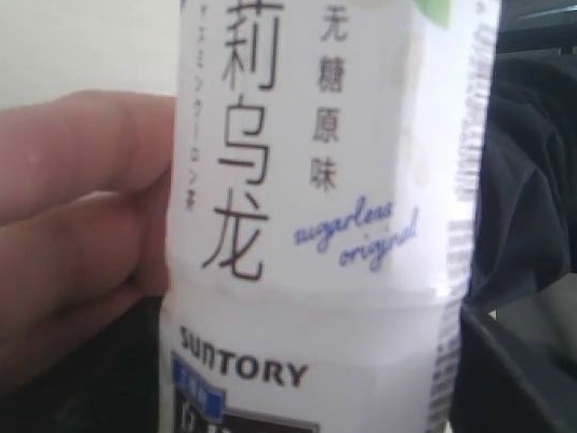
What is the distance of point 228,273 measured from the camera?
0.269 feet

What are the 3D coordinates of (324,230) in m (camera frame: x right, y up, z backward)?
(0.005, -0.002, -0.078)

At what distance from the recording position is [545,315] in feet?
1.996

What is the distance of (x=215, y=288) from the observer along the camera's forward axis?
3.27 inches

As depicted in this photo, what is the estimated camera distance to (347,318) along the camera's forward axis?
79mm

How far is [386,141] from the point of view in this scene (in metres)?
0.076

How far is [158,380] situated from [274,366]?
1.8cm

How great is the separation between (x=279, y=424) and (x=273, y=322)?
0.051ft

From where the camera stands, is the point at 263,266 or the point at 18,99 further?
the point at 18,99

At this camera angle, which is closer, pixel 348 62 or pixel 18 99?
pixel 348 62

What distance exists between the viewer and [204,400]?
83 millimetres

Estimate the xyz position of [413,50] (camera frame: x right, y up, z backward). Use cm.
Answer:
(1.8, 2.4, -7.5)

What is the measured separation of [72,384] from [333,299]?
41 millimetres

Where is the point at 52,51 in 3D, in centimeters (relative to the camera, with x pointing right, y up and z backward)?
(-8.9, 6.2, -20.3)

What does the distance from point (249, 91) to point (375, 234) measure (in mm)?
28

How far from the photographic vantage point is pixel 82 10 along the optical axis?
0.211 meters

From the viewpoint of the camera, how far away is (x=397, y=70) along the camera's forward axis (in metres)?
0.075

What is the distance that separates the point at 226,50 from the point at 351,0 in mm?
20

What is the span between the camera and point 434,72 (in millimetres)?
77
